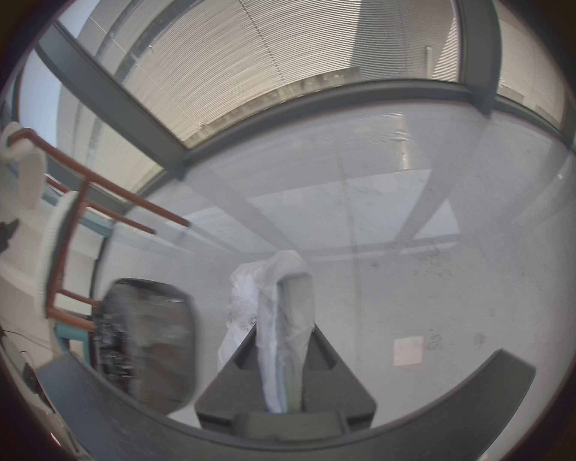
From the lens, pixel (406, 261) is about 22.6 cm away.
Between pixel (183, 216) and pixel (345, 213), the distance is 58.4 cm.
Pixel (385, 153) has a depth from the camera of 31.2 cm.
The z-distance from the camera to pixel (187, 184) is 63.5 cm.
From pixel (406, 261) to pixel (385, 153) it is 25.5 cm.
The z-distance from the camera to pixel (180, 205) is 58.9 cm.
